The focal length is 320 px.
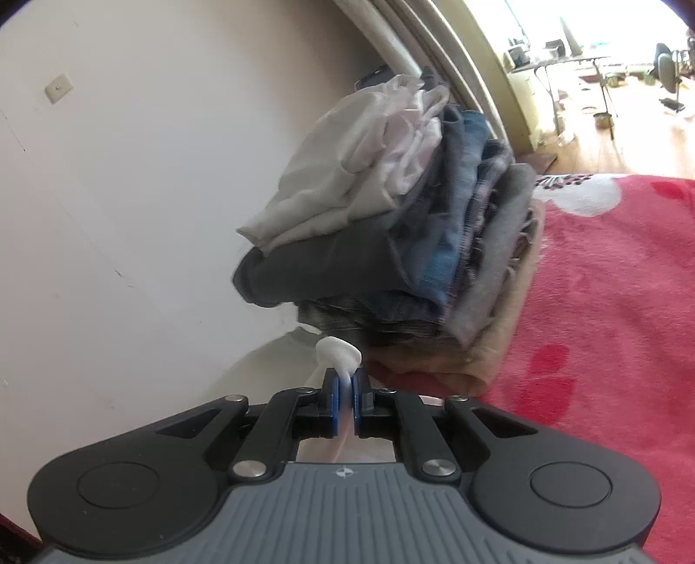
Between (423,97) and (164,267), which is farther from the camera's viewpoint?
(164,267)

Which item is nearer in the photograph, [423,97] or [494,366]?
[423,97]

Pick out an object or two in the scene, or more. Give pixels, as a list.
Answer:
- garment (337,351)

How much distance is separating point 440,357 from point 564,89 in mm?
2593

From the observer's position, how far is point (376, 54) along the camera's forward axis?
1.11 meters

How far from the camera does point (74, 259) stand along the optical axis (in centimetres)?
69.0

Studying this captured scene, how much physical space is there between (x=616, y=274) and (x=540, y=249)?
0.300 ft

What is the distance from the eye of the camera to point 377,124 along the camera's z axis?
0.17 m

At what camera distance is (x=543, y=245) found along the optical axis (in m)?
0.31

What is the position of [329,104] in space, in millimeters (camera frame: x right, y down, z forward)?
(-54, -727, 1066)

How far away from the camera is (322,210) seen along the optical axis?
7.72 inches

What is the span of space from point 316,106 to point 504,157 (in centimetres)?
99.3

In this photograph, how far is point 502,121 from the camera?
1.35 meters

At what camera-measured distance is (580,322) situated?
0.23 m

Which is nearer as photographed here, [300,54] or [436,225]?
[436,225]

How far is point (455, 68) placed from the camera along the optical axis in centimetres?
92.5

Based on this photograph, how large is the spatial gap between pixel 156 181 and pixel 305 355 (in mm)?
834

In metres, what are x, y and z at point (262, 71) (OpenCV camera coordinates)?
(-0.287, -0.793, 0.911)
